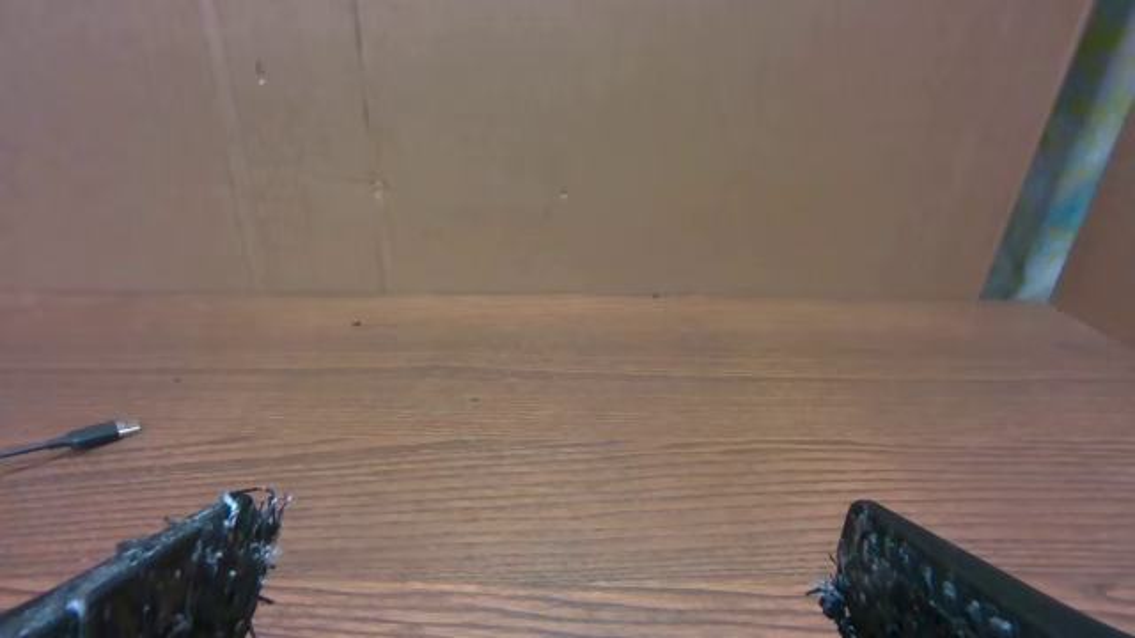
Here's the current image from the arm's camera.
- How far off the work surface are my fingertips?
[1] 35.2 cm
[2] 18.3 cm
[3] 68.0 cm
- 2
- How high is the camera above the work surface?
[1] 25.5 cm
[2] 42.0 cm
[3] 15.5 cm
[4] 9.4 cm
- 1
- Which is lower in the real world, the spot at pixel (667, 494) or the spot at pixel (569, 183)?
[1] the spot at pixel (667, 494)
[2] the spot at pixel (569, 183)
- 1
